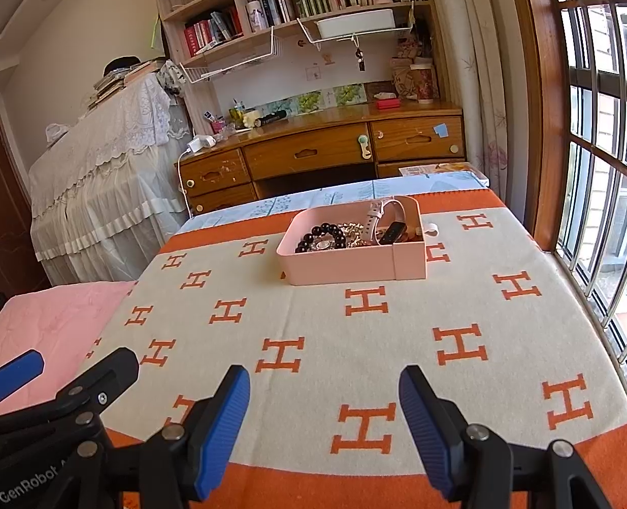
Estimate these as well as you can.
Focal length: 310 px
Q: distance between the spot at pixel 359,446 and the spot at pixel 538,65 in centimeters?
92.6 cm

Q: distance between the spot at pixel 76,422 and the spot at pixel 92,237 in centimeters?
176.7 cm

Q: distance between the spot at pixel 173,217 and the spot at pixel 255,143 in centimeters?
54.8 cm

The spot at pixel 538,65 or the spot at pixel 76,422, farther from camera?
the spot at pixel 538,65

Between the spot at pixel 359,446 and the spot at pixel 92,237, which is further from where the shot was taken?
the spot at pixel 92,237

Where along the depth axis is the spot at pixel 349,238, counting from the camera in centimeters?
42.6 cm

